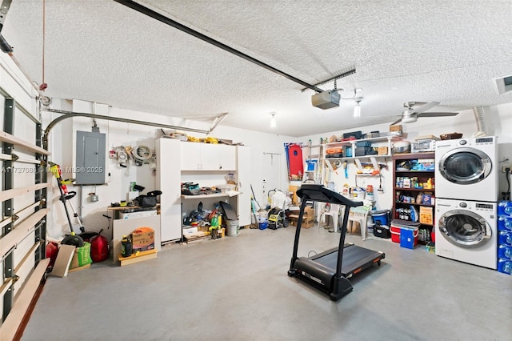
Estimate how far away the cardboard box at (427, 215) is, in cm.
402.0
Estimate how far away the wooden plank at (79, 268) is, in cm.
298.9
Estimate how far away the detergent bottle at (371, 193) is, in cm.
501.2
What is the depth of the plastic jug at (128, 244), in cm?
317.4
